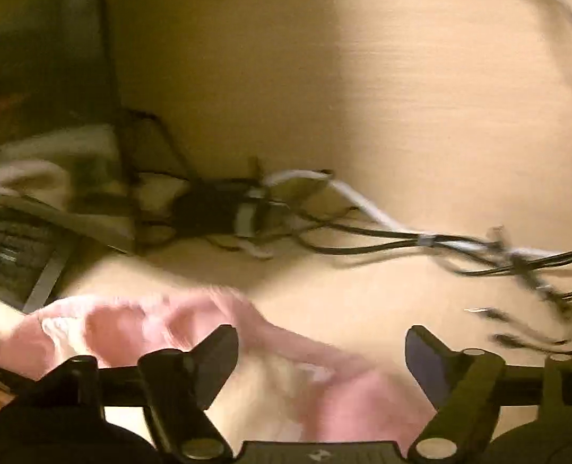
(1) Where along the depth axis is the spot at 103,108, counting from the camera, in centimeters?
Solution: 25.5 cm
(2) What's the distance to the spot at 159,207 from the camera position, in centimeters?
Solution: 47.0 cm
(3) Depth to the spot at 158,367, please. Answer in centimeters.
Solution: 8.7 cm
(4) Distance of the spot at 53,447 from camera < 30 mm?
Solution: no
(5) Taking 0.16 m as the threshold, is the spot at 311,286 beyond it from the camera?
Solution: yes
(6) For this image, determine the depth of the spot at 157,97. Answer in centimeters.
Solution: 47.0 cm
